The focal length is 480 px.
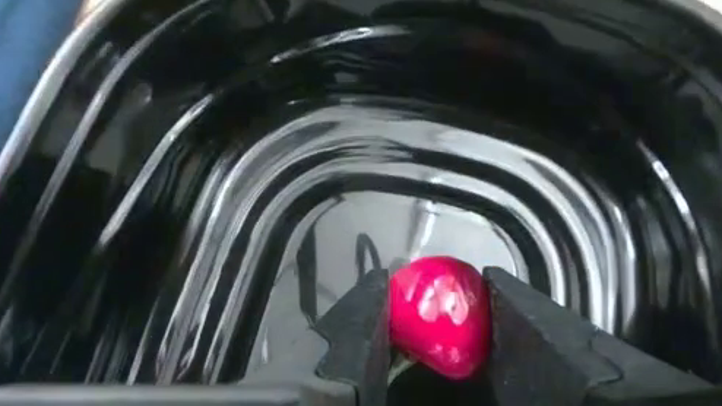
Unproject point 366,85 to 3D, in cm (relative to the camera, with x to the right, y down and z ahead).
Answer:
(0.1, -3.0, 12.3)

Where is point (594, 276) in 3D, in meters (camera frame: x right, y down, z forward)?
(0.059, 0.019, 0.116)

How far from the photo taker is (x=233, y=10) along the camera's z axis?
108mm

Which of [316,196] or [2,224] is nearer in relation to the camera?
[2,224]

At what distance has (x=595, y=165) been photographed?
11.4 centimetres

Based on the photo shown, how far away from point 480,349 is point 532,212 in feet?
0.143

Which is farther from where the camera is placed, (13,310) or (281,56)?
(281,56)

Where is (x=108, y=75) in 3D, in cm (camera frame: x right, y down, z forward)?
(-5.4, -2.7, 10.4)

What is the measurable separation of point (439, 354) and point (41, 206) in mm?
87

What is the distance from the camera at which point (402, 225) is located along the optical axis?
12.9 centimetres

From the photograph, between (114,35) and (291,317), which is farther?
(291,317)

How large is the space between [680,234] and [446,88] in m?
0.064

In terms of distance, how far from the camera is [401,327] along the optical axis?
0.099 m

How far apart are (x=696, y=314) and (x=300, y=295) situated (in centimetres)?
9.4

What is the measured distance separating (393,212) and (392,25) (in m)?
0.048

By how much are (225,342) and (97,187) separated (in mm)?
50

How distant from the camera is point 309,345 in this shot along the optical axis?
6.9 centimetres

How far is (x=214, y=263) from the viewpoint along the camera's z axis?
130 mm

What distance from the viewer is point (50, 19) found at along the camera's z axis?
0.492ft

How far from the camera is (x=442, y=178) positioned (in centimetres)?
12.7

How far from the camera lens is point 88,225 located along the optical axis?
0.110 m
